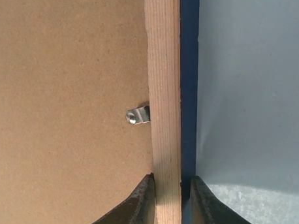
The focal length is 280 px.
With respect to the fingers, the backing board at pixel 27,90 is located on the left.
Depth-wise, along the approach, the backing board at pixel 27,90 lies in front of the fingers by 6 centimeters.
